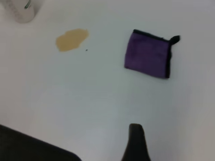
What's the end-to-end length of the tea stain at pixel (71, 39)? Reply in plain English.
Probably 8.8 centimetres.
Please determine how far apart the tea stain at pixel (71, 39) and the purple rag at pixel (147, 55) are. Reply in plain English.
About 19.9 centimetres, straight-line.
